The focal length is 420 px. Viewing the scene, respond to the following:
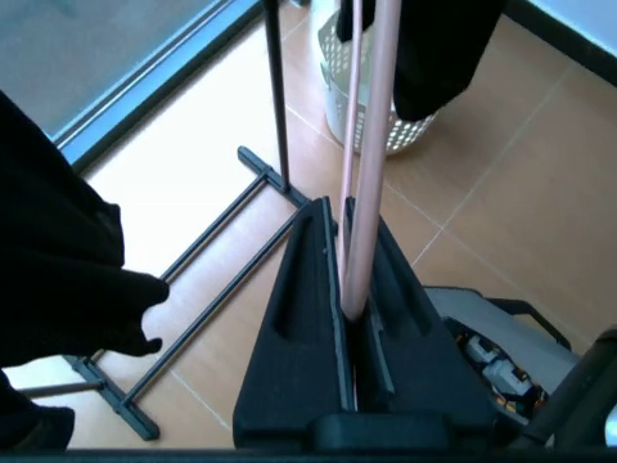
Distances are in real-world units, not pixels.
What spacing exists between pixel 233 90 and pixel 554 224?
1108mm

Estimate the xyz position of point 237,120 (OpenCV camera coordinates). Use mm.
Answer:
(-229, -354, 1338)

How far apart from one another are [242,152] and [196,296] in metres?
0.449

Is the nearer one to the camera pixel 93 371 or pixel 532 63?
pixel 93 371

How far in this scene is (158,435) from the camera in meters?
1.106

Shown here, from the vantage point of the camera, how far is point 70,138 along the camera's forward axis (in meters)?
1.264

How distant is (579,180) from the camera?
4.458 ft

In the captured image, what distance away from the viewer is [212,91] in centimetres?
136.4

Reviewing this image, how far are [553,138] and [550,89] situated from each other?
191 mm

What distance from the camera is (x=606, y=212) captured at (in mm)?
1331

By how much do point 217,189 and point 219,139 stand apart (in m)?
0.168

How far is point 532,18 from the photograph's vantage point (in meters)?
1.498

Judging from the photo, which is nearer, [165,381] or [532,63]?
[165,381]

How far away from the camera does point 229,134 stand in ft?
4.339

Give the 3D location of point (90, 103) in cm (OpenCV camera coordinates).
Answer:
(-66.1, -38.8, 125.9)

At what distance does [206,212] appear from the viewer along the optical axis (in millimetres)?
1254

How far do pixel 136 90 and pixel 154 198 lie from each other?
35.5cm

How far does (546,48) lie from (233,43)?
43.77 inches

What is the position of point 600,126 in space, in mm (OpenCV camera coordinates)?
(996, -357, 1422)

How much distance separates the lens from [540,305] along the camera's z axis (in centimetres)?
122.7
